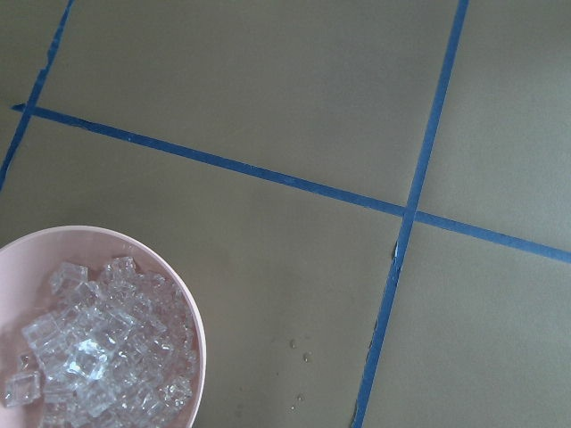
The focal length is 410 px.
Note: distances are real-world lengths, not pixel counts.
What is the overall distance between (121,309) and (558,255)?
1.323 ft

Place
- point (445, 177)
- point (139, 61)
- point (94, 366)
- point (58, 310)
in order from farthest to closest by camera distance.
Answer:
point (139, 61)
point (445, 177)
point (58, 310)
point (94, 366)

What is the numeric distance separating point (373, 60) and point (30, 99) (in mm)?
359

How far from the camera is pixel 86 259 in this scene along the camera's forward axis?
36.1 centimetres

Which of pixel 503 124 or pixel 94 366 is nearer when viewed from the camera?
pixel 94 366

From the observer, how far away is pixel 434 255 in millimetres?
393

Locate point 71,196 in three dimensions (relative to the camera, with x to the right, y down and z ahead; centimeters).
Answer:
(-21.5, -1.6, 41.2)

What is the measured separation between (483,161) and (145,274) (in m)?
0.337

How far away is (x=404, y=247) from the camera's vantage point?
39.5 centimetres

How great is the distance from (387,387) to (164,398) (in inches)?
7.72

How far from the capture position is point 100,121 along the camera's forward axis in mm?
424

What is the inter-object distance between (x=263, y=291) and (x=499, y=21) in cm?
36.7

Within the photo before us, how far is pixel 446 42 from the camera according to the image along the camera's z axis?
42.5cm

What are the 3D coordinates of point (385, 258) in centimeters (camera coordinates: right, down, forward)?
(9.5, 4.3, 39.4)

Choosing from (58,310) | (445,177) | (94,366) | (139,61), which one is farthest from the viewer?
(139,61)

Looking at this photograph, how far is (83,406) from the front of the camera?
1.087ft

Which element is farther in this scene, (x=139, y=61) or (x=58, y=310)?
(x=139, y=61)

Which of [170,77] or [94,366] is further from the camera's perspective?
[170,77]

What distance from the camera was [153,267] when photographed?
358mm

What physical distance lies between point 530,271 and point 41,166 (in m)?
0.490

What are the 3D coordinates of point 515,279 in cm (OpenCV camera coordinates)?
(21.5, 6.3, 38.7)

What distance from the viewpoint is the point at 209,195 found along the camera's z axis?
1.340 ft

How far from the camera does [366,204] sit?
40.2cm
